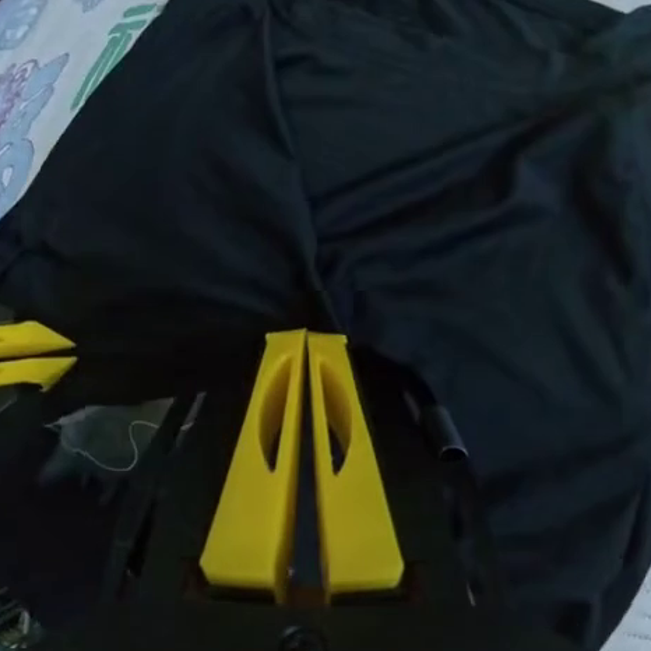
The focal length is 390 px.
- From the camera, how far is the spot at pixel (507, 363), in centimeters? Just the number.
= 14.4
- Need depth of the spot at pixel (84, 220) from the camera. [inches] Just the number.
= 7.5
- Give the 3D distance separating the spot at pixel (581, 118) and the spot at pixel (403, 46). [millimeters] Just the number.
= 86
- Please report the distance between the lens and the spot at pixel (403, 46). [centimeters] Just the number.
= 15.8
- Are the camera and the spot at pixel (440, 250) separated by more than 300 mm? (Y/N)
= N
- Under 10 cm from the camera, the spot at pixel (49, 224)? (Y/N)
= N
